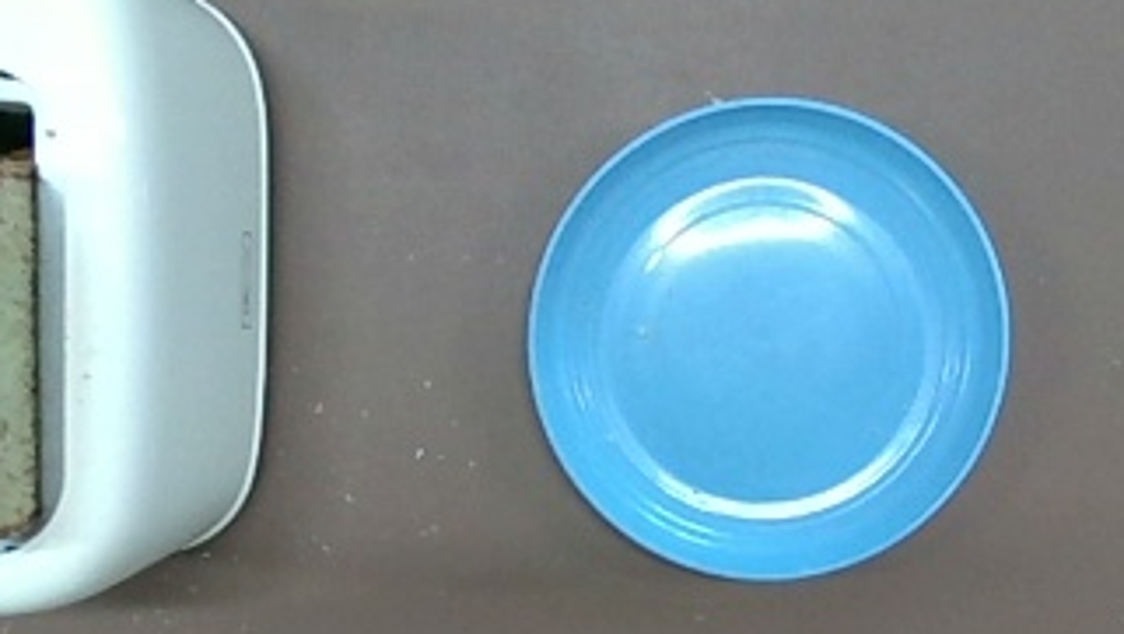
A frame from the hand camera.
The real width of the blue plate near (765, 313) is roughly 7.8in.
